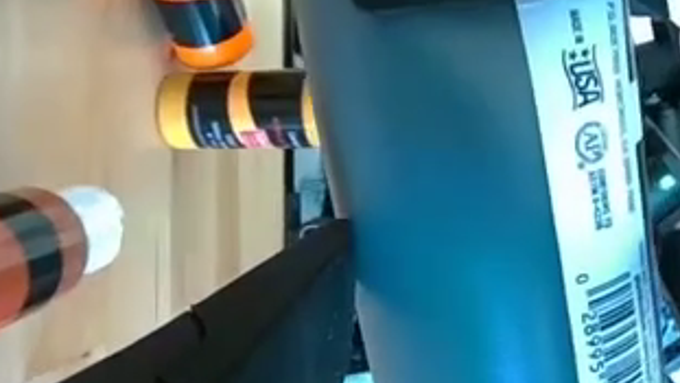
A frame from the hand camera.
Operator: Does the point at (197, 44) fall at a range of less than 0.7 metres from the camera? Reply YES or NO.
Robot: YES.
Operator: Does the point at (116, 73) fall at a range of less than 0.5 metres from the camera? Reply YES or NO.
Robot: YES.
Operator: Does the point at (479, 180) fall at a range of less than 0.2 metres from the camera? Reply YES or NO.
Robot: YES.
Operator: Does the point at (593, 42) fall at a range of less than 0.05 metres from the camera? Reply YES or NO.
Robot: NO.
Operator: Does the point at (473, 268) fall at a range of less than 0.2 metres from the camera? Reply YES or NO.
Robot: YES.
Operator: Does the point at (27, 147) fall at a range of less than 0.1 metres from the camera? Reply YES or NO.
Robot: NO.
